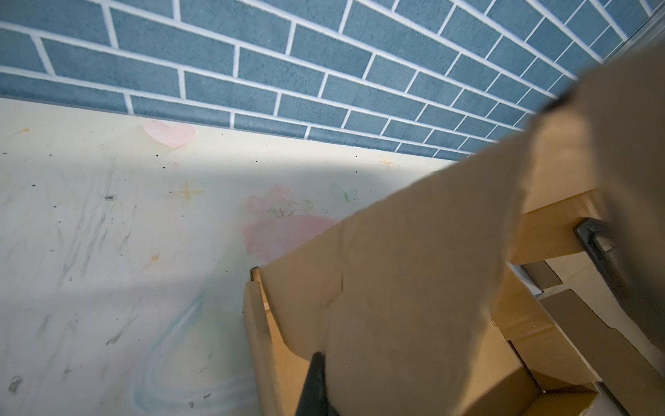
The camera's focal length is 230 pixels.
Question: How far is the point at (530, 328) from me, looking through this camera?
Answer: ~25.0 centimeters

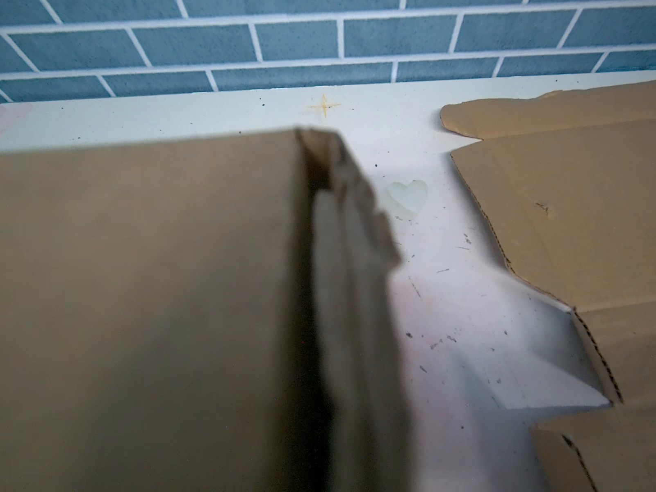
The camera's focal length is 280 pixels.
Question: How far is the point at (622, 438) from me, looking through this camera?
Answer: ~13.4 centimeters

